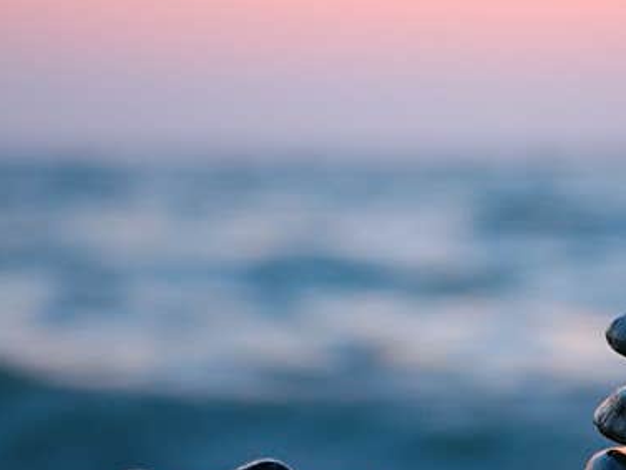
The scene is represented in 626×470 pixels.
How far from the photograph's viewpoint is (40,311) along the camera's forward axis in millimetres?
21298

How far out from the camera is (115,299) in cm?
2183

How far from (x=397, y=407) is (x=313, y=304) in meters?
6.03

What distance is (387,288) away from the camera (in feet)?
74.7

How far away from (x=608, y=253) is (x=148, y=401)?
37.3 feet

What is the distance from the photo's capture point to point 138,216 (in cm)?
3089

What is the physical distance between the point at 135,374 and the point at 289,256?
7883mm

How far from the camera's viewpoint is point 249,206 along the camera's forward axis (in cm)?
3267

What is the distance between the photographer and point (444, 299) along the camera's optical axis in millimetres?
21596

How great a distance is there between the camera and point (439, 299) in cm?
2165

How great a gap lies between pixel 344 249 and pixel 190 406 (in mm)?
9965

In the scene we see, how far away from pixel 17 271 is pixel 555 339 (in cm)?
955

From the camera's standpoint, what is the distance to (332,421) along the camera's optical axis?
1577 cm

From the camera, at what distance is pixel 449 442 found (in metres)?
14.7

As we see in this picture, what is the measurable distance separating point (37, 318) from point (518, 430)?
845cm

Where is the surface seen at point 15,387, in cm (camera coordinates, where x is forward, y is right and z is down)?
(1684, -313, 162)

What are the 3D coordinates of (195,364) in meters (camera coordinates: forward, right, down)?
(18.15, -1.35, 1.49)

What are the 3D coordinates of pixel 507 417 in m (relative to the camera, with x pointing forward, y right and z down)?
(14.79, 1.84, 1.73)
